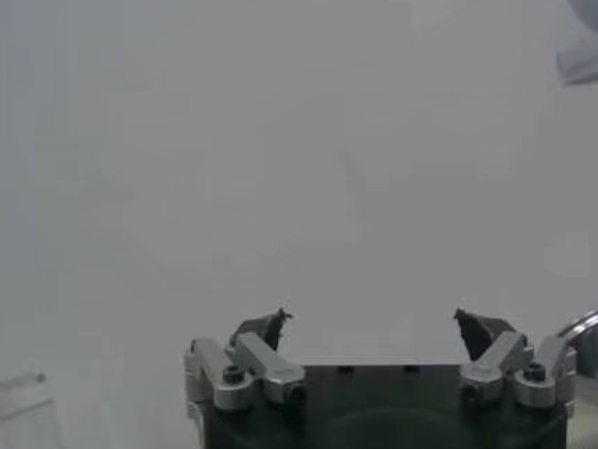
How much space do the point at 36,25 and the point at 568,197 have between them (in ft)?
2.72

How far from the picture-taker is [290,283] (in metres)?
0.69

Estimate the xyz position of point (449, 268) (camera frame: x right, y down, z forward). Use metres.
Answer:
(0.229, 0.066, 0.674)

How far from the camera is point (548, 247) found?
0.67 m

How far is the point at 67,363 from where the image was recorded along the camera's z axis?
2.382 feet

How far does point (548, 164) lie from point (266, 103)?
0.45 metres

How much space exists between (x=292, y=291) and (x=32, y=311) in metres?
0.39

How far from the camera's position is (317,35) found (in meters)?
0.66

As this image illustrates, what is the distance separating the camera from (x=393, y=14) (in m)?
0.66

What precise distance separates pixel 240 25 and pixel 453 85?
32.7cm

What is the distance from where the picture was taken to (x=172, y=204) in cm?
69.4

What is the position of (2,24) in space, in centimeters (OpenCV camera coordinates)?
(-42.1, -28.6, 68.6)

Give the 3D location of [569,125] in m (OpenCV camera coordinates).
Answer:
(0.427, -0.156, 0.671)

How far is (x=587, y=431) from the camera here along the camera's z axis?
0.966 ft

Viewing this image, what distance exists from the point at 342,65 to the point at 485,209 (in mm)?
305

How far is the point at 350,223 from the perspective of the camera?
67.8cm

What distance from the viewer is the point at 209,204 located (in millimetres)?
690

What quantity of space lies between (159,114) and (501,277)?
56.6cm
